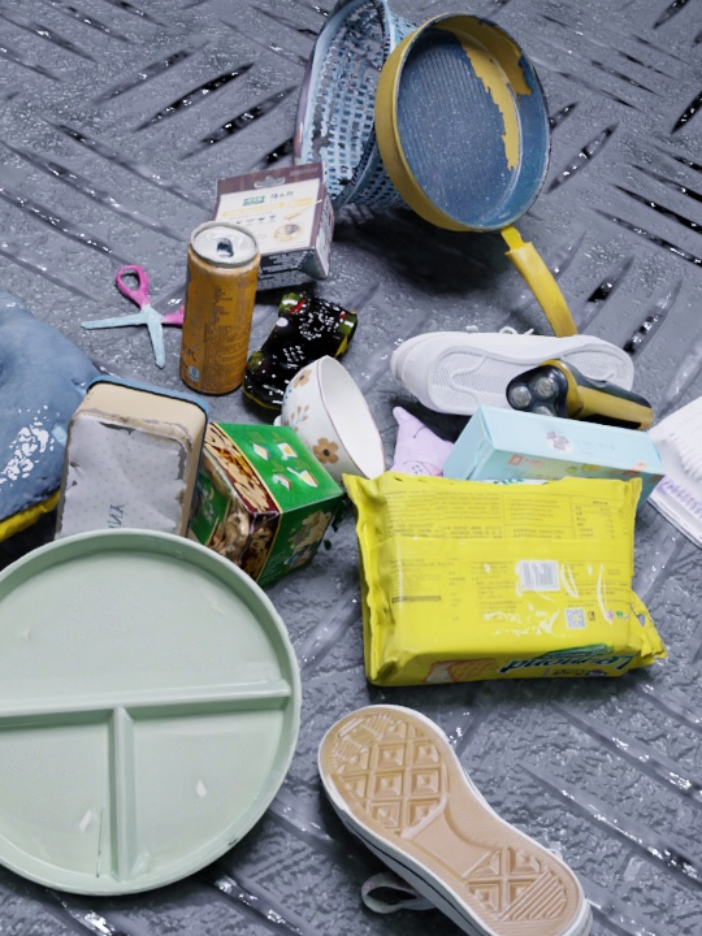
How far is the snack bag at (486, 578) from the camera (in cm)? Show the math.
Edge pixels: (363, 643), (664, 645)
True size ≈ 22.6 cm
Size in the image = sqrt((664 - 363)^2 + (645 - 643)^2) = 301 px
Focal length ≈ 1190 px
Distance from the camera = focal length * true size / size in the image = 1190 * 22.6 / 301 = 89.3 cm
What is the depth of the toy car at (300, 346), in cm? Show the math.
Edge pixels: (327, 299), (267, 409)
True size ≈ 11.1 cm
Size in the image = sqrt((327 - 267)^2 + (409 - 299)^2) = 125 px
Distance from the camera = focal length * true size / size in the image = 1190 * 11.1 / 125 = 105.7 cm
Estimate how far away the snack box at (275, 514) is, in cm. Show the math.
Edge pixels: (266, 425), (266, 587)
True size ≈ 12.3 cm
Size in the image = 587 - 425 = 162 px
Distance from the camera = focal length * true size / size in the image = 1190 * 12.3 / 162 = 90.4 cm
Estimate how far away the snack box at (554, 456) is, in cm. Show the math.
Edge pixels: (455, 440), (663, 467)
True size ≈ 17.4 cm
Size in the image = sqrt((663 - 455)^2 + (467 - 440)^2) = 210 px
Distance from the camera = focal length * true size / size in the image = 1190 * 17.4 / 210 = 98.6 cm
